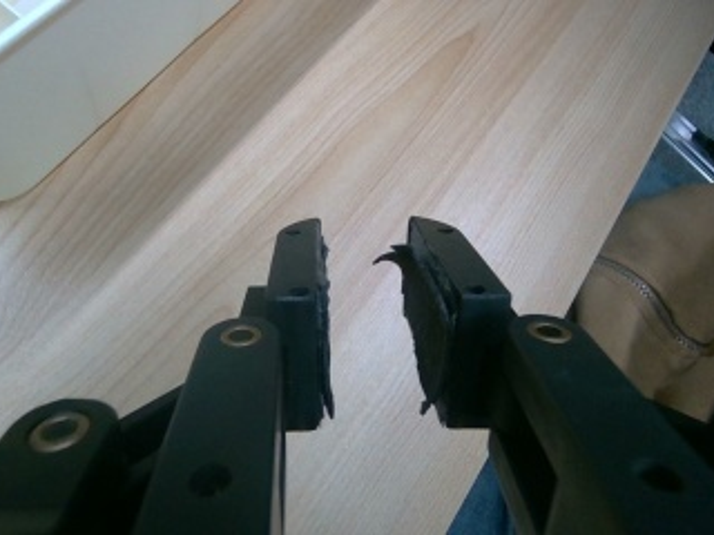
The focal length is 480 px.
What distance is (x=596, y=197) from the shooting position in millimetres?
261

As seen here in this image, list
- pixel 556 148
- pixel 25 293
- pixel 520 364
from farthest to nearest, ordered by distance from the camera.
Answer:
pixel 556 148 > pixel 25 293 > pixel 520 364

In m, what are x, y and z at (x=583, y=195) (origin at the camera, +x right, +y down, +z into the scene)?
(0.118, -0.038, 0.258)

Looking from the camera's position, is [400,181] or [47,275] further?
[400,181]

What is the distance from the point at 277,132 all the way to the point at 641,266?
212 mm

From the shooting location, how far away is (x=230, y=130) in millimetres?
205

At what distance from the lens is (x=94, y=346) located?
17.0 centimetres

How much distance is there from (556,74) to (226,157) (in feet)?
0.619

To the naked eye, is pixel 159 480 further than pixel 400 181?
No

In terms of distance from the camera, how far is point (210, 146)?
0.656 ft

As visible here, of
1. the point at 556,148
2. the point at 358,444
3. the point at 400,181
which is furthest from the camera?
the point at 556,148

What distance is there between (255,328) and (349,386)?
0.418 ft

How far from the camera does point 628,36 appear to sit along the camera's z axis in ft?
0.971

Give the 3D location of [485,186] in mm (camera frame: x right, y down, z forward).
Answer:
(62, -40, 240)

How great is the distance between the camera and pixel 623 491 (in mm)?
50

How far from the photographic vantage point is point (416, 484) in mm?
197

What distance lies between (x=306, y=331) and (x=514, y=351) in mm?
33

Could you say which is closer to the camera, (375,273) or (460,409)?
(460,409)

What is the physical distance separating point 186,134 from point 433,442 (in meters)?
0.165

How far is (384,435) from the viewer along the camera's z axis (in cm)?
19.7

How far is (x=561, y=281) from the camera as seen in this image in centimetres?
24.2

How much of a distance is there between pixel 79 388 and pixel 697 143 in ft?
4.588

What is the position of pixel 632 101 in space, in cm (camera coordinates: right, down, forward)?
(15.8, -9.6, 28.5)
